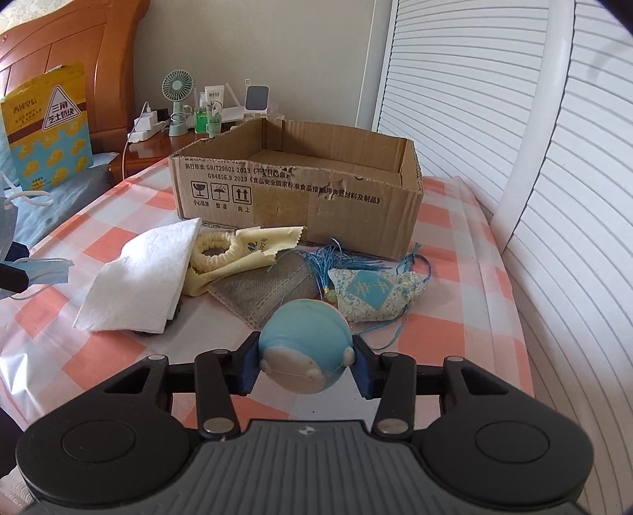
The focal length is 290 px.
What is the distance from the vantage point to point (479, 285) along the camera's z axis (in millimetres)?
264

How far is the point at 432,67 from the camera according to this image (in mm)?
553

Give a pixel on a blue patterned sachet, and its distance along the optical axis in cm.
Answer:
[372,293], 21.8 cm

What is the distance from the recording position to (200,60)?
30.96 inches

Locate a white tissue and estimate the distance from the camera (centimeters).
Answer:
[138,277], 21.1 centimeters

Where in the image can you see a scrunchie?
(234, 254)

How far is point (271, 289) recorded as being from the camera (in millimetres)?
224

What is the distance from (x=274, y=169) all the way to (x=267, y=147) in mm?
265

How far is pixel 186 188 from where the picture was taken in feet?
0.932

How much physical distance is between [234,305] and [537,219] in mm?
383

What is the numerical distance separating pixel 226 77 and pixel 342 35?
43.5 centimetres

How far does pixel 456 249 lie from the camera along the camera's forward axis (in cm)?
31.0

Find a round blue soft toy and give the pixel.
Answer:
(305,349)

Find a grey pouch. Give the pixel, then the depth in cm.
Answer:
(265,289), 22.3 cm

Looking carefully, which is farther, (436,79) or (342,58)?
(342,58)

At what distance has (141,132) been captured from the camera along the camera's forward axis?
0.717 meters

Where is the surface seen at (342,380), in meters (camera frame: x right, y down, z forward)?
(0.024, 0.070, 0.183)

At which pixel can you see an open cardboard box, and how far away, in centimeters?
(297, 194), 25.8 centimeters

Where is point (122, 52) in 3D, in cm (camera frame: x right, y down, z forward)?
(-55.7, -66.8, 57.1)

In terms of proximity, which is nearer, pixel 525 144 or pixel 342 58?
pixel 525 144

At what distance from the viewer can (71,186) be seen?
55.4cm

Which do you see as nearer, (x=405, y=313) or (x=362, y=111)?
(x=405, y=313)

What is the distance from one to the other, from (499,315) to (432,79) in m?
0.631
